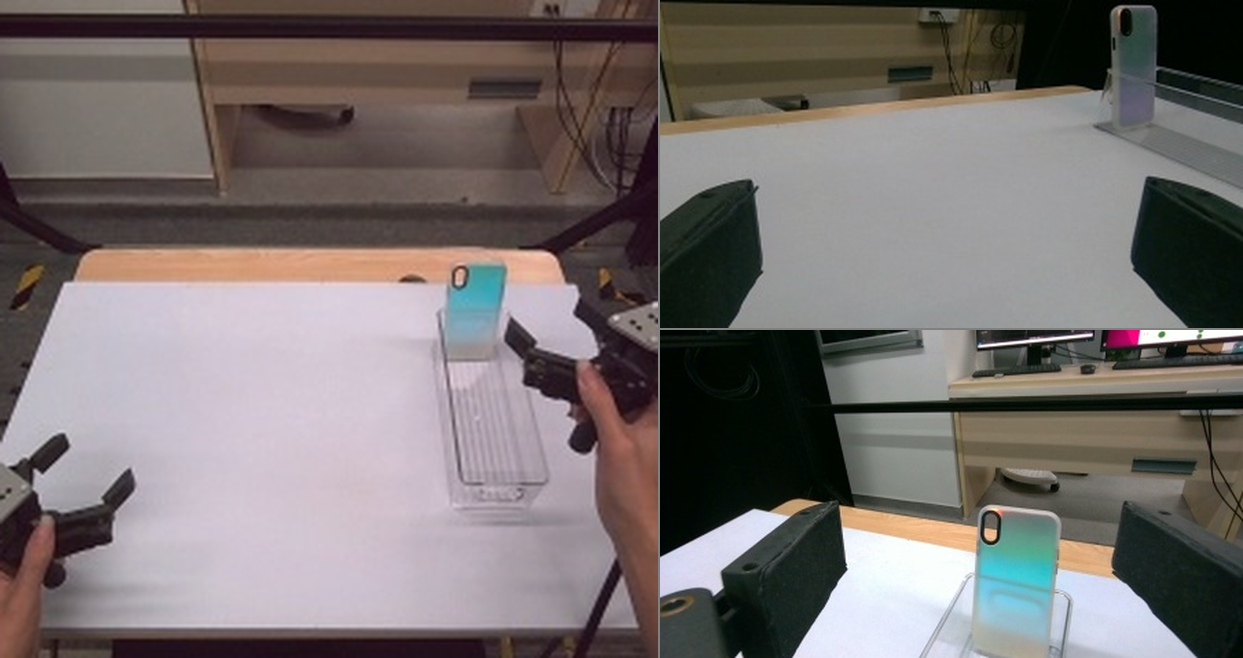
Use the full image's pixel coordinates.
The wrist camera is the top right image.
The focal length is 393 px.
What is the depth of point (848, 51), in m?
1.517
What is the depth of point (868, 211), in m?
0.296
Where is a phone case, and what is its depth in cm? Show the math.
Location: (1133, 65)
Edges: (1126, 129), (1135, 5)
Size in the image = √((1135 - 1126)² + (129 - 5)²) = 124 px
Physical size ≈ 15.1 cm
Distance = focal length × physical size / size in the image = 393 × 15.1 / 124 = 47.9 cm
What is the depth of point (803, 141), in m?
0.402
